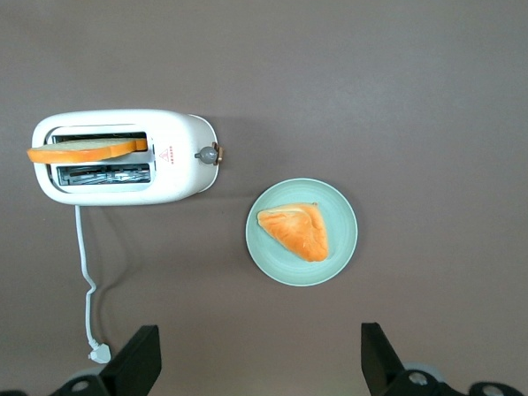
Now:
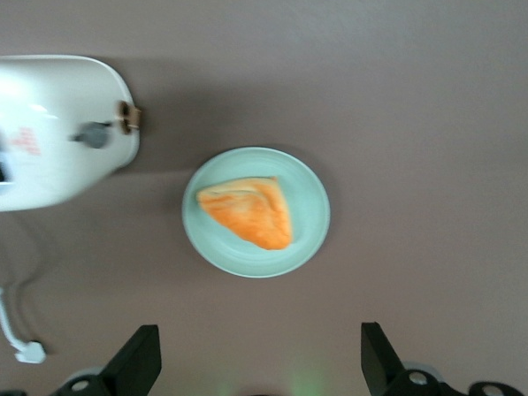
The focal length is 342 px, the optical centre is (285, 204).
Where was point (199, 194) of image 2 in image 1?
[259, 213]
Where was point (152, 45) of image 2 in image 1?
[236, 108]
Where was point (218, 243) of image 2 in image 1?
[268, 256]
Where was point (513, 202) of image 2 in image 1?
[504, 229]
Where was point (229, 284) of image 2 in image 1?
[274, 294]
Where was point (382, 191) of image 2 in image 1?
[398, 217]
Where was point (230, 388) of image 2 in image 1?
out of view
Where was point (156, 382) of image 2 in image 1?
[200, 392]
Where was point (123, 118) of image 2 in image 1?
[214, 153]
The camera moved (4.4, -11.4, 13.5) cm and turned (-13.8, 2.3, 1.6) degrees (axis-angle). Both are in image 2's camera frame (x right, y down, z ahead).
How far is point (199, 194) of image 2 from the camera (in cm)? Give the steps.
Same point in image 1: (259, 213)
Lens distortion: small
Corrected for the turn = (259, 213) rotated by (13.8, -2.3, -1.6) degrees = (243, 130)
Disparity in y = 130 - 194 = -64 px
Pixels from centre = 130 - 204 = -74 px
Depth = (focal length * move down - pixels from centre * move ahead) / disparity = (342 * (-11.4) - (-74) * 13.5) / (-64) = (-3898.8 - (-999)) / (-64) = -2899.8 / (-64) = 45.3 cm
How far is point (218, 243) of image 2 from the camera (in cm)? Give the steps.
Same point in image 1: (268, 256)
Lens distortion: small
Corrected for the turn = (268, 256) rotated by (13.8, -2.3, -1.6) degrees = (255, 174)
Disparity in y = 174 - 243 = -69 px
Pixels from centre = 174 - 204 = -30 px
Depth = (focal length * move down - pixels from centre * move ahead) / disparity = (342 * (-11.4) - (-30) * 13.5) / (-69) = (-3898.8 - (-405)) / (-69) = -3493.8 / (-69) = 50.6 cm
